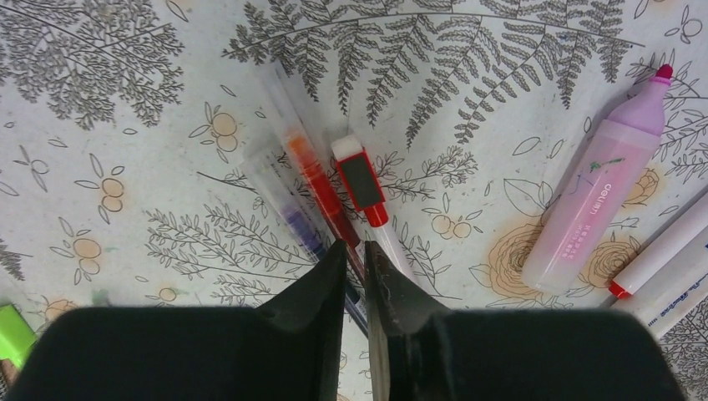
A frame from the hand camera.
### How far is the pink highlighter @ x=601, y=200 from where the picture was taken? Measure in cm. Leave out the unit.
14.8

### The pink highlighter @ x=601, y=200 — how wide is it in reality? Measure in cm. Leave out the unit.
2.3

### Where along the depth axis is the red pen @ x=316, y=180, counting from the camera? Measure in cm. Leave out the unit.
15.1

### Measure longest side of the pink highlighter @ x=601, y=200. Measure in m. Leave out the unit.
0.102

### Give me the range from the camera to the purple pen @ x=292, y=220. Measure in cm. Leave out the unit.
16.1

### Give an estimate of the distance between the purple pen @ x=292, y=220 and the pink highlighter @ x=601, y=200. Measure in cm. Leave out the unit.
13.1

